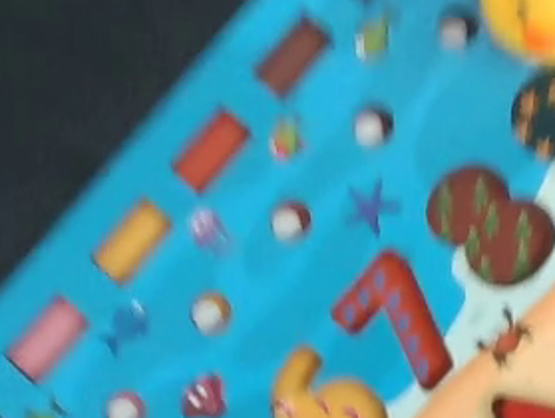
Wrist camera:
<question>What's the distance to the board at x=261, y=261 from the camera position? (in cm) Round it. Reply in plain English.</question>
<answer>The estimated depth of the board at x=261, y=261 from the camera is 35 centimetres.</answer>
<question>Is the camera more than 15 centimetres away from the surface at x=251, y=68?</question>
<answer>Yes.</answer>
<question>Is the surface at x=174, y=106 less than 85 centimetres away from where the picture was taken?</question>
<answer>Yes.</answer>
<question>distance camera the surface at x=400, y=239
(in cm) Round it. Reply in plain English.</question>
<answer>By my estimate, the surface at x=400, y=239 is 35 centimetres from the camera.</answer>
<question>What's the camera's distance to the surface at x=82, y=305? (in cm) Round it. Reply in plain English.</question>
<answer>In this image, the depth of the surface at x=82, y=305 is roughly 35 centimetres.</answer>
<question>is the surface at x=174, y=56 further away than 51 centimetres from cam</question>
<answer>No.</answer>
<question>How far from the camera would you say the surface at x=283, y=349 is? (in cm) Round it. Reply in plain English.</question>
<answer>In this image, the depth of the surface at x=283, y=349 is roughly 34 centimetres.</answer>
<question>the depth at the surface at x=460, y=417? (in cm) Round it. Reply in plain English.</question>
<answer>Measured from the camera, the surface at x=460, y=417 is 33 centimetres away.</answer>
